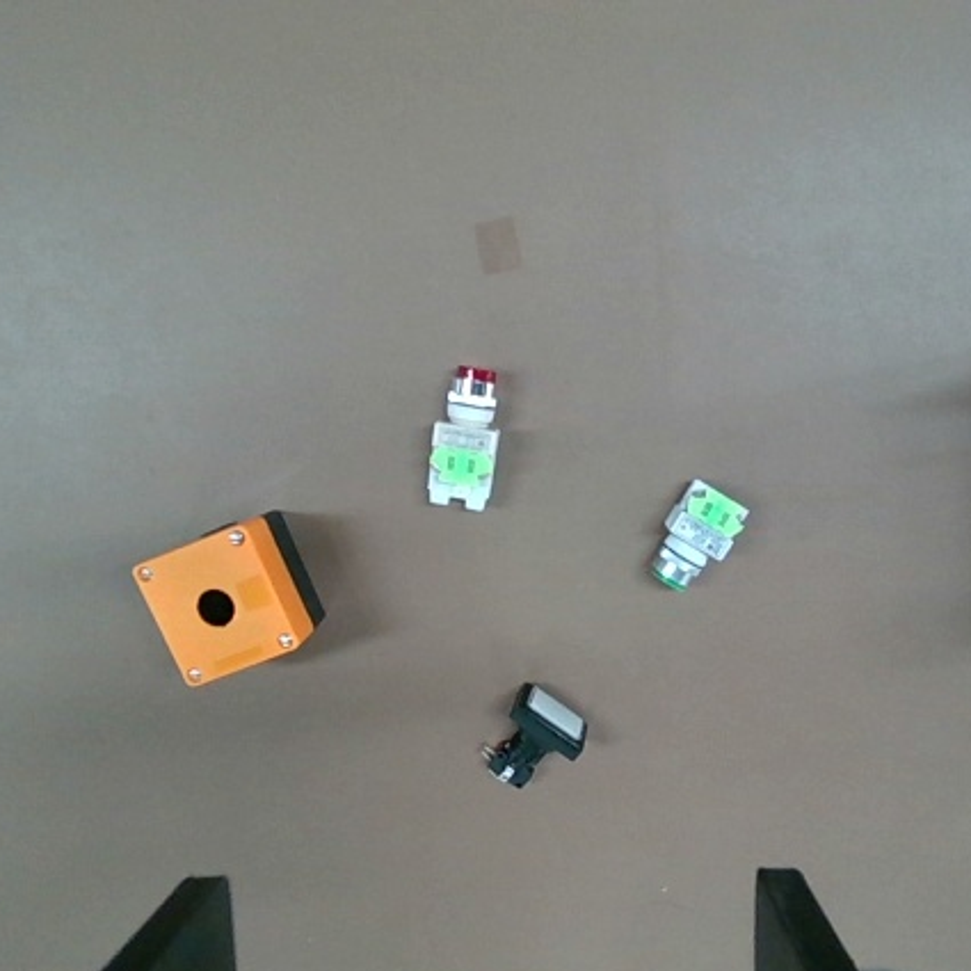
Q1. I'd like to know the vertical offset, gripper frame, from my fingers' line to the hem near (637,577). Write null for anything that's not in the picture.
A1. null

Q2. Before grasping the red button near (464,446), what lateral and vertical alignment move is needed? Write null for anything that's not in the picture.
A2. 43mm left, then 96mm up

